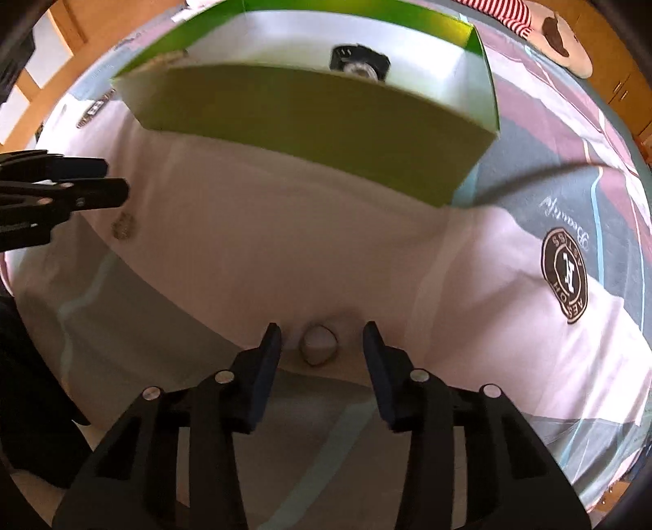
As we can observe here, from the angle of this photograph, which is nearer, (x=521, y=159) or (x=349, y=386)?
(x=349, y=386)

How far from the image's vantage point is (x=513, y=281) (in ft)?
0.436

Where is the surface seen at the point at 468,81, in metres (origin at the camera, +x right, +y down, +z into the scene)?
(0.118, -0.148, 0.135)

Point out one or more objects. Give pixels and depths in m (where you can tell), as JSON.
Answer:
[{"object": "small silver ring", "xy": [319, 346]}, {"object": "box", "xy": [309, 118], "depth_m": 0.117}]

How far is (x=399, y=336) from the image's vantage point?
0.125 m

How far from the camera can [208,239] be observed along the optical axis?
14.1 centimetres

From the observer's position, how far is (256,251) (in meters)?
0.139

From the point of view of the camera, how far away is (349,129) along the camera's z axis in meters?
0.115

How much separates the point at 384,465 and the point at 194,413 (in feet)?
0.367

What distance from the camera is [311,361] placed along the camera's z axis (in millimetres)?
123

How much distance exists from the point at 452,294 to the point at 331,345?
7.5cm

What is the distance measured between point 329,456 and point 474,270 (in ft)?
0.454

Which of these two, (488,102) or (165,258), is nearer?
(488,102)

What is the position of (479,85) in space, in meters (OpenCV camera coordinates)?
(0.102, -0.118, 0.107)

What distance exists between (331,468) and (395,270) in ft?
0.389

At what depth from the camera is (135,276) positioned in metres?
0.135

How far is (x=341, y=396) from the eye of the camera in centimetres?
11.8

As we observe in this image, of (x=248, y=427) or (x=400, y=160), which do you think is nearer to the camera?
(x=248, y=427)
